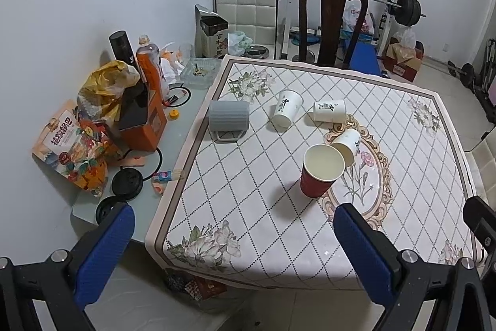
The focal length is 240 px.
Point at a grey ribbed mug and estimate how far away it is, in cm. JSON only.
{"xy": [227, 116], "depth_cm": 61.1}
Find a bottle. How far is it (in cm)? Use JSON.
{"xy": [148, 55], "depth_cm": 62.6}
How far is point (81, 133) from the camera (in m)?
0.512
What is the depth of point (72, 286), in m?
0.058
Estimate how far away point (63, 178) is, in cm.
51.5
